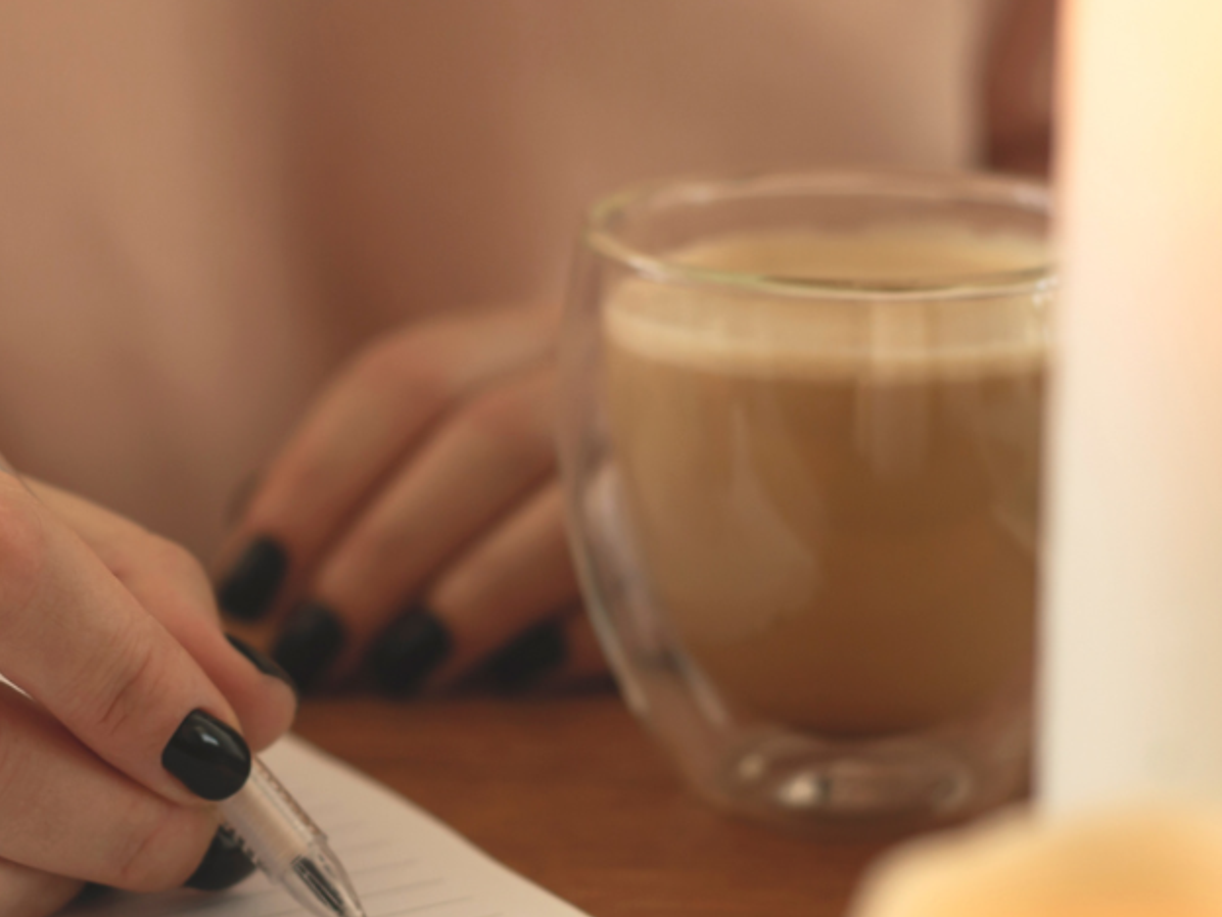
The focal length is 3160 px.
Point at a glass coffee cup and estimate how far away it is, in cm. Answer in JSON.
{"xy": [813, 481], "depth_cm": 41.0}
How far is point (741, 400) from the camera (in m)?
0.41
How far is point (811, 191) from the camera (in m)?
0.46
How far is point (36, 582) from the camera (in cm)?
35.9
